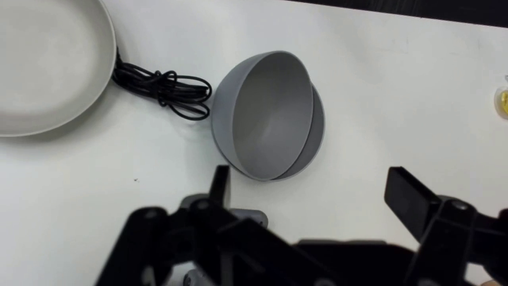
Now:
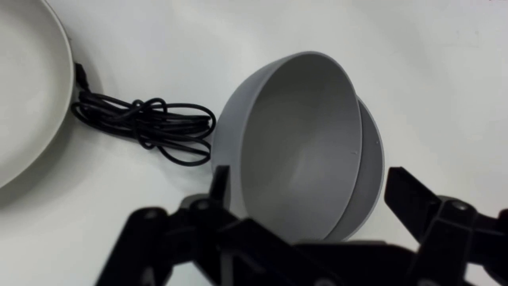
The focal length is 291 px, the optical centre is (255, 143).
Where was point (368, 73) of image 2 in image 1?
[324, 66]
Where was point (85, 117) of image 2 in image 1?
[117, 79]
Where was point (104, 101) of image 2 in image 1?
[134, 69]
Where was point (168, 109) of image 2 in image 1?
[177, 79]
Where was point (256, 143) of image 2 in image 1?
[239, 110]
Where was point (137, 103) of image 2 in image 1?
[157, 73]
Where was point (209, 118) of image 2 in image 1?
[207, 88]
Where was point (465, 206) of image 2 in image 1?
on the gripper
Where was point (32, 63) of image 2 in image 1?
[79, 35]
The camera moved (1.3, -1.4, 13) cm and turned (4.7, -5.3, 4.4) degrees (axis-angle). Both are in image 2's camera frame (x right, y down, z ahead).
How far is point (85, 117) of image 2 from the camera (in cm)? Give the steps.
Match in image 1: (117, 79)
Lens distortion: small
Corrected for the turn = (117, 79) rotated by (-4.7, 5.3, -4.4) degrees = (147, 115)
Parallax in x = 147 - 85 = 62 px
Pixels from centre = 147 - 255 = -108 px
Depth = (focal length · move right - pixels from centre · move ahead) / parallax = (291 · 1.3 - (-108) · 13) / 62 = (378.3 - (-1404)) / 62 = 1782.3 / 62 = 28.7 cm
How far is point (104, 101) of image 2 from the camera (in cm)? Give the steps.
Match in image 1: (134, 69)
Lens distortion: small
Corrected for the turn = (134, 69) rotated by (-4.7, 5.3, -4.4) degrees = (162, 104)
Parallax in x = 162 - 104 = 58 px
Pixels from centre = 162 - 255 = -93 px
Depth = (focal length · move right - pixels from centre · move ahead) / parallax = (291 · 1.3 - (-93) · 13) / 58 = (378.3 - (-1209)) / 58 = 1587.3 / 58 = 27.4 cm
